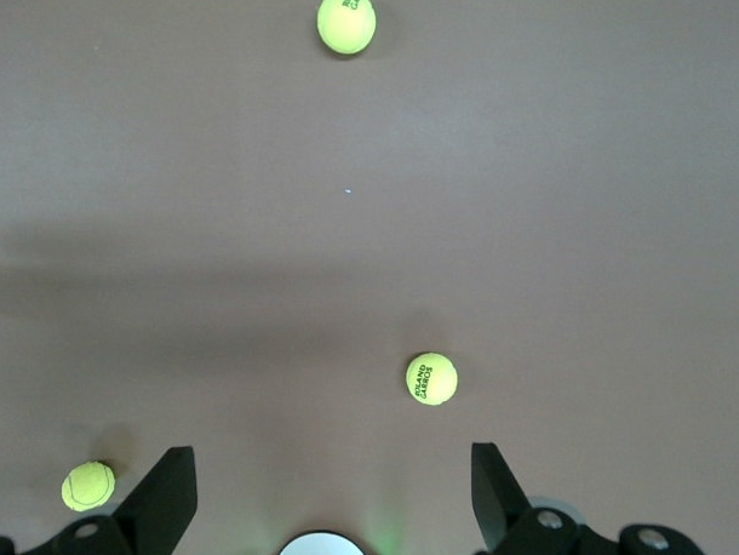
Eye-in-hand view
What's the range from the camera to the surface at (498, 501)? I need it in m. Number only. 0.117
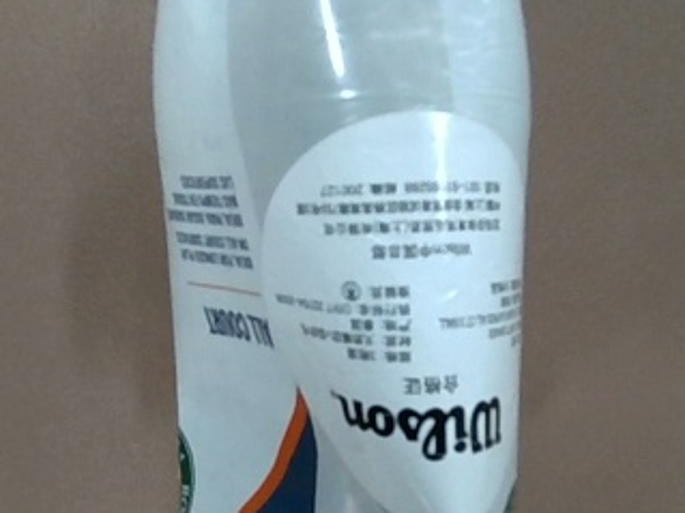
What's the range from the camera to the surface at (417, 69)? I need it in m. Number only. 0.131
